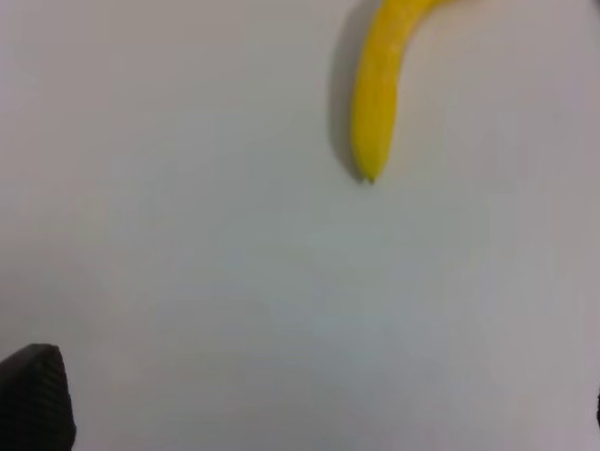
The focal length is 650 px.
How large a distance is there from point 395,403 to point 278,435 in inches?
2.86

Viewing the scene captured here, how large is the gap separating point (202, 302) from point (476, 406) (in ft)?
0.59

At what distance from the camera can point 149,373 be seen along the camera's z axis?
39.1 cm

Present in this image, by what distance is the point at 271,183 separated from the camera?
425 millimetres

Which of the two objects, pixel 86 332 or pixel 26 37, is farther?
pixel 26 37

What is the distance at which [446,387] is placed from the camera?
39.4 centimetres

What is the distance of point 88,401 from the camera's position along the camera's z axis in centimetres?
38.5

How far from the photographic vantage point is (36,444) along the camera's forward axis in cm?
10.8

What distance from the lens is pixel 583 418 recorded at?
0.39 metres

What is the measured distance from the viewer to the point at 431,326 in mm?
404

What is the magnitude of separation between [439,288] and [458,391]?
0.06 meters

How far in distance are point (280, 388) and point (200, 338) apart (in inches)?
2.28

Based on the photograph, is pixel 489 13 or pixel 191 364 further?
pixel 489 13

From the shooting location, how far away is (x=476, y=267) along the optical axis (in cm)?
41.4

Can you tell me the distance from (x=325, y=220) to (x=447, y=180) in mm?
86

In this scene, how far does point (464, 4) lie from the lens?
458 millimetres

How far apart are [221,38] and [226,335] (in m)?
0.20

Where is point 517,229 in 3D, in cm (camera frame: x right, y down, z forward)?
(14.2, 0.2, 42.0)

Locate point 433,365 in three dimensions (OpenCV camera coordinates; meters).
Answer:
(0.082, 0.086, 0.397)

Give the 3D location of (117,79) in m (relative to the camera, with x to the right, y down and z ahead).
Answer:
(-0.121, -0.097, 0.438)

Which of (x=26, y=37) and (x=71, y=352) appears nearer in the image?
(x=71, y=352)
